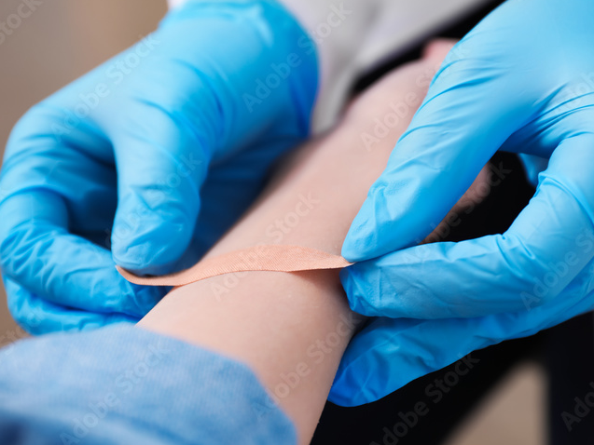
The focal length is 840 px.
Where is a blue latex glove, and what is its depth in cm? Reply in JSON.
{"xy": [148, 158], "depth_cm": 28.0}
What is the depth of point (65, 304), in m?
0.29
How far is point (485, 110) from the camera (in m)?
0.26
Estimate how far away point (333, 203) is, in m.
0.28
